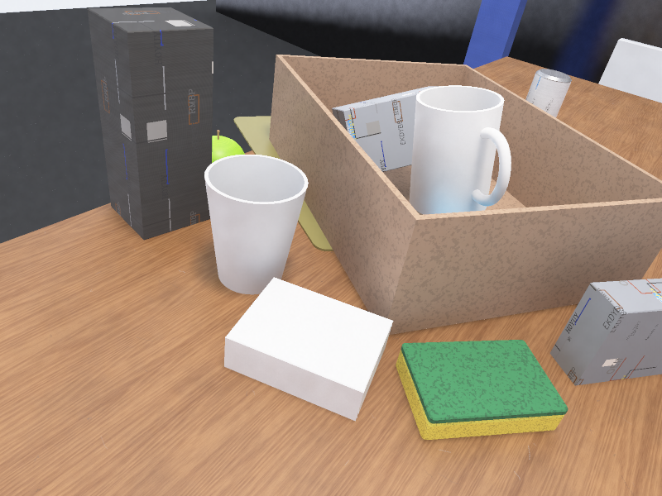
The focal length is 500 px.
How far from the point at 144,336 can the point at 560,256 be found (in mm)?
366

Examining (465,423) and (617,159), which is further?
(617,159)

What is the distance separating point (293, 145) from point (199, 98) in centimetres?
18.2

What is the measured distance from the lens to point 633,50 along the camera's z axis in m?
1.694

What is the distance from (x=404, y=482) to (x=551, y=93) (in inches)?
24.98

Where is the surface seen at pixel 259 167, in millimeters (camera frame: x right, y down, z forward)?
(-65, -74, 459)

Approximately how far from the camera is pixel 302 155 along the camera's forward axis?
596 mm

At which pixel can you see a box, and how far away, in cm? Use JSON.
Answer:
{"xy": [155, 114], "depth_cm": 43.8}

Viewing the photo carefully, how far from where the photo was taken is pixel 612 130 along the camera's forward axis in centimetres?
101.8

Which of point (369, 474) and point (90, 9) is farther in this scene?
point (90, 9)

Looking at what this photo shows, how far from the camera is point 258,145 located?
708 millimetres

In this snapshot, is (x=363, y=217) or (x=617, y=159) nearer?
(x=363, y=217)

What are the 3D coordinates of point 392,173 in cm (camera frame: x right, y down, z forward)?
(8.5, -10.3, 69.3)

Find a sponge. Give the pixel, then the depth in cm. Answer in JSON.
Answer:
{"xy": [477, 388], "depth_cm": 37.2}

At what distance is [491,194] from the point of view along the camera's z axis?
1.504ft

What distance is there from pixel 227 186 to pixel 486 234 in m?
0.228

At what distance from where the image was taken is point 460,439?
0.365 m

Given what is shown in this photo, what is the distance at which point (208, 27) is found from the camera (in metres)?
0.431

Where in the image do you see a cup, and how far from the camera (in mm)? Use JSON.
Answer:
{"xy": [250, 225], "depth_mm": 402}

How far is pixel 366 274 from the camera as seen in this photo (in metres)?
0.457
